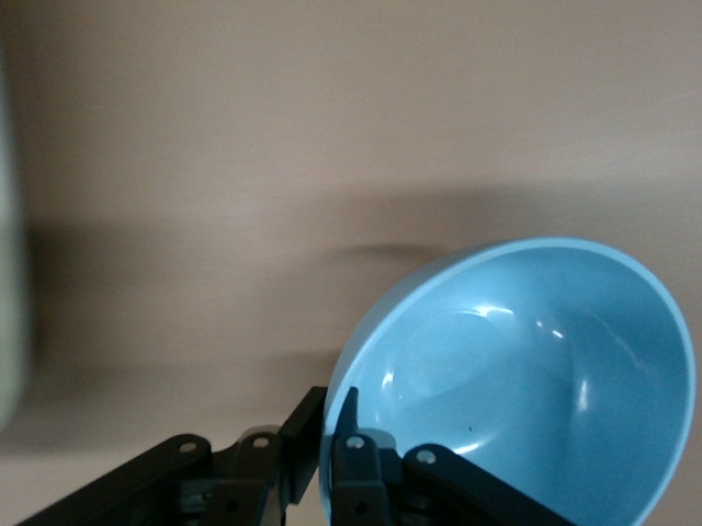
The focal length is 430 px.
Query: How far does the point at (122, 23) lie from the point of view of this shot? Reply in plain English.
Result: In this image, the depth of the point at (122, 23) is roughly 18.1 cm.
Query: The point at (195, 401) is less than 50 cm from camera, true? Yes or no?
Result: Yes
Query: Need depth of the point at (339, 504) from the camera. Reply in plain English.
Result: The range from the camera to the point at (339, 504) is 8.6 cm.
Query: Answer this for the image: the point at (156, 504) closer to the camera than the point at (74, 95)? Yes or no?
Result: Yes
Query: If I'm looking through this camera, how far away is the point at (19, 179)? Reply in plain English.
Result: Along the camera's viewing axis, the point at (19, 179) is 18.4 cm out.
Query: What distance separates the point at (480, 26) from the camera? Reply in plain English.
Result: The point at (480, 26) sits 18.2 cm from the camera.
